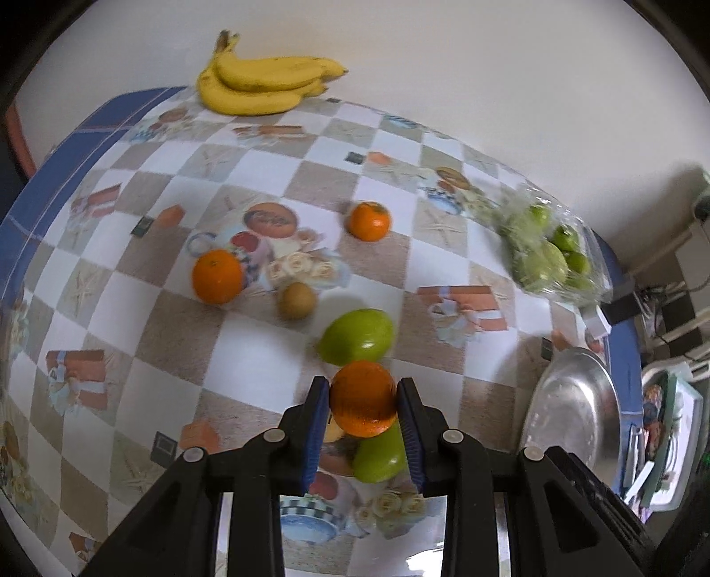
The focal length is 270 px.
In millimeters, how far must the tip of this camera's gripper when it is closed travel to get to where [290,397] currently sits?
72

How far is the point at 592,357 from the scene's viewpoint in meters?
0.228

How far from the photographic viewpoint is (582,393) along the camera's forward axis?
0.245 metres

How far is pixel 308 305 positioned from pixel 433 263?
0.130 metres

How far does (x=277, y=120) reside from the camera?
28.8 centimetres

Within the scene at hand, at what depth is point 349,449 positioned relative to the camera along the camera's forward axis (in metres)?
0.175

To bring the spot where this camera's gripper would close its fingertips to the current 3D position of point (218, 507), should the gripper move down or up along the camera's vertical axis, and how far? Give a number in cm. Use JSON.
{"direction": "down", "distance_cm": 2.1}

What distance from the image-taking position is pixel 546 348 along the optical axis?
25.3 centimetres

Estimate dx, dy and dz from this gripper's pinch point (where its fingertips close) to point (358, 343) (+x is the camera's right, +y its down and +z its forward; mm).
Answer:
(0, -15, 42)

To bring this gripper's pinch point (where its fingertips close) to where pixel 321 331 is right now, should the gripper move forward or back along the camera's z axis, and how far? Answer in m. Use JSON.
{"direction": "forward", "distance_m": 0.071}

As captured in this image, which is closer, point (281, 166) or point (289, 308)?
point (289, 308)

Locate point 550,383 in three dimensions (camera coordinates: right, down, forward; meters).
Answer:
(0.204, 0.077, 0.234)

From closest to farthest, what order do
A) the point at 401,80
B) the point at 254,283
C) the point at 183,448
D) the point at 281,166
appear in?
the point at 183,448
the point at 254,283
the point at 281,166
the point at 401,80

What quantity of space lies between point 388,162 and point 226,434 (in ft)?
1.059

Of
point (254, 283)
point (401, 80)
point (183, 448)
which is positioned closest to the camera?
point (183, 448)

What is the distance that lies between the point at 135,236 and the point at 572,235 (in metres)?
0.533

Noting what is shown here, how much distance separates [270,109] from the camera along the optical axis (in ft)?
0.906

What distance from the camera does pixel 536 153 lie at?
1.112 ft

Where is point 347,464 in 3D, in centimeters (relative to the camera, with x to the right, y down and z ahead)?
(-0.9, 10.7, 17.1)

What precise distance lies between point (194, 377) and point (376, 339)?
0.133 meters

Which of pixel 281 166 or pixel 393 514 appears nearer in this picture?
pixel 393 514

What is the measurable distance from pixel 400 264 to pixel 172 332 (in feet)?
0.657

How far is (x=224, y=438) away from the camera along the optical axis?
0.512 ft

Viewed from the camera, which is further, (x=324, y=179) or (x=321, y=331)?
(x=324, y=179)

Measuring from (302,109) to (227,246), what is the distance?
260mm

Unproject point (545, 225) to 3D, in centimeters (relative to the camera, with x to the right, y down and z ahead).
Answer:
(24.2, -11.2, 28.2)

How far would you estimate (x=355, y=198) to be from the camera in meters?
0.257
